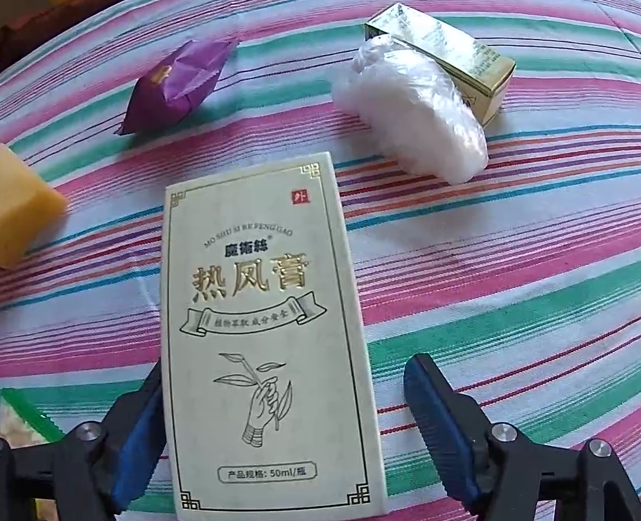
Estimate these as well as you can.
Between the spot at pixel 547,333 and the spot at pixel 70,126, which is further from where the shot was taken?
spot at pixel 70,126
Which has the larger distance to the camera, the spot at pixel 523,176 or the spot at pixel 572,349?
spot at pixel 523,176
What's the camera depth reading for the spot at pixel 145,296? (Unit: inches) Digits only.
5.5
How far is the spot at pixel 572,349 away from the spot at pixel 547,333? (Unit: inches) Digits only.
0.5
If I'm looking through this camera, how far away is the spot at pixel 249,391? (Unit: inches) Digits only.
3.5
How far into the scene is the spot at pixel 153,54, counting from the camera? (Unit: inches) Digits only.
7.8
